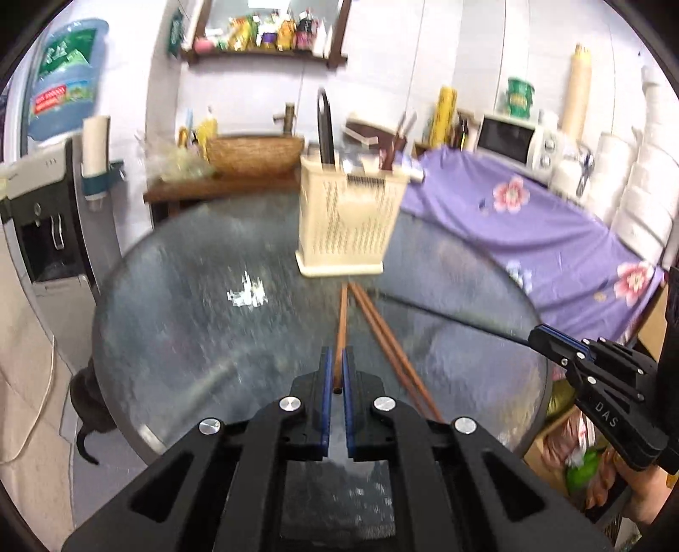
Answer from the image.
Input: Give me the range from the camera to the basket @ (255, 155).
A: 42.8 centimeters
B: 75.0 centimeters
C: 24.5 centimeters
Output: B
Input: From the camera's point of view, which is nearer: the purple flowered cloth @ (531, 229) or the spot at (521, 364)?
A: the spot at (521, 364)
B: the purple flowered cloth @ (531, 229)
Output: A
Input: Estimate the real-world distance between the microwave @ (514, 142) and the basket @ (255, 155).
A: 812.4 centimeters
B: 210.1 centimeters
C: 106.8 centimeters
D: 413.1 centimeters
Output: C
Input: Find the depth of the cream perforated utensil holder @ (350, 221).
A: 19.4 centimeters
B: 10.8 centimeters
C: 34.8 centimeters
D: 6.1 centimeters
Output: C
